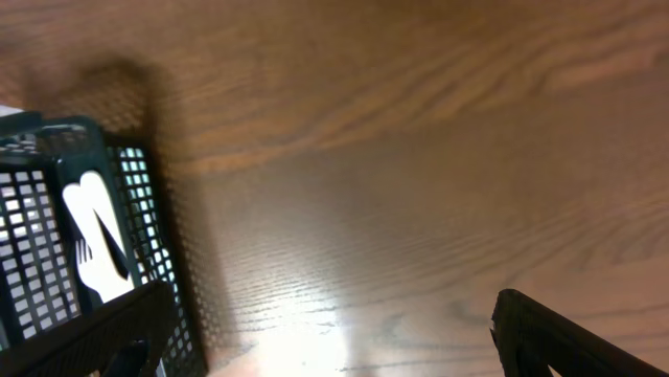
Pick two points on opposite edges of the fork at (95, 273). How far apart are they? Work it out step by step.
Physical size ≈ 3.9 cm
Endpoints: (85, 284), (111, 258)
Apparent size = √((111 - 85)² + (284 - 258)²) = 37 px
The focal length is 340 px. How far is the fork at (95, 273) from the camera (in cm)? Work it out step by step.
Distance = focal length × physical size / apparent size = 340 × 3.9 / 37 = 35.8 cm
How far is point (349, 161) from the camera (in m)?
0.332
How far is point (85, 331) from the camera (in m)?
0.068
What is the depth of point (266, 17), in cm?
32.3
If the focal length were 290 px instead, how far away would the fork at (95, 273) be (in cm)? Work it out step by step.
Distance = focal length × physical size / apparent size = 290 × 3.9 / 37 = 30.6 cm
